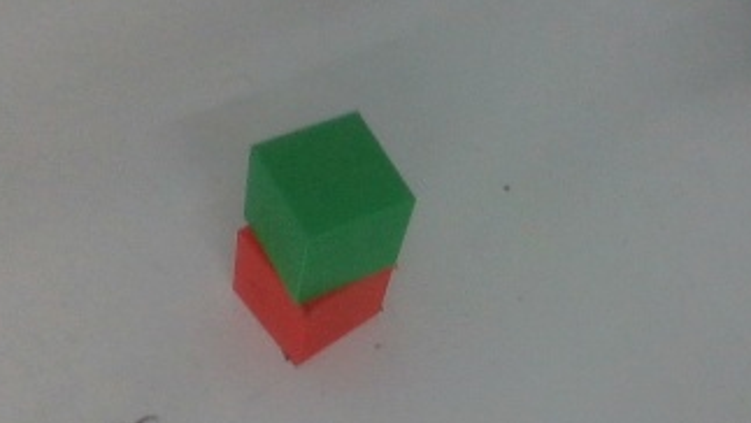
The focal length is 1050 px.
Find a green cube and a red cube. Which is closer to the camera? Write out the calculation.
Green cube: at (331, 201), depth ≈ 41.2 cm
Red cube: at (310, 326), depth ≈ 46.0 cm
Compare the depths: 41.2 < 46.0
Answer: green cube
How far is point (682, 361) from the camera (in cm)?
53.5
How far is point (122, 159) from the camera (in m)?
0.538
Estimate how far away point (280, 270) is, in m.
0.443
